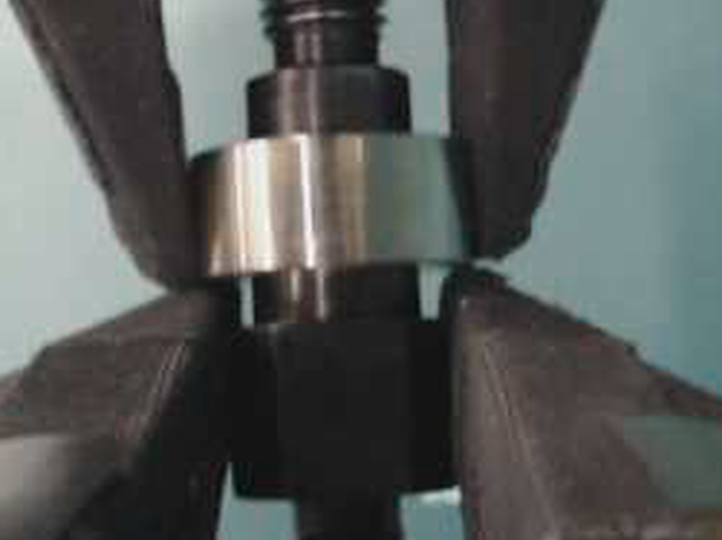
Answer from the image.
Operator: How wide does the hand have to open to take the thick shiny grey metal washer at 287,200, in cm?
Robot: 1.1 cm
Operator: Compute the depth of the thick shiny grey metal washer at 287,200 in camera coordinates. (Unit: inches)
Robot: 6.1 in
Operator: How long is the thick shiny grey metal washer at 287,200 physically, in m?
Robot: 0.022 m
